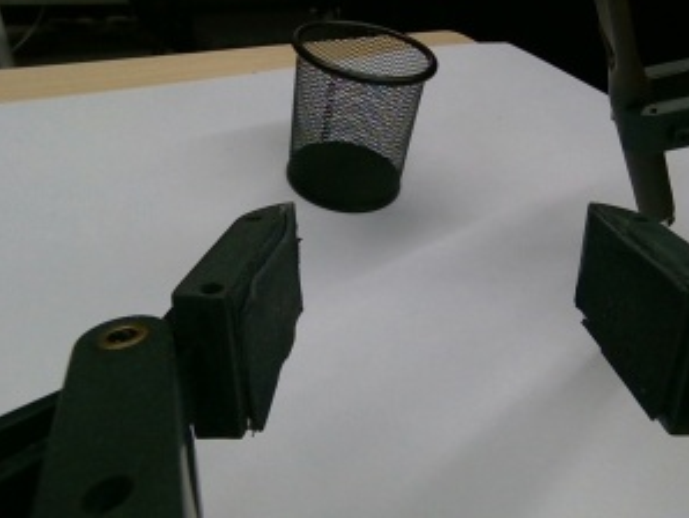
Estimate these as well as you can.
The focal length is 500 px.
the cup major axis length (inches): 5.0
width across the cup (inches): 3.0
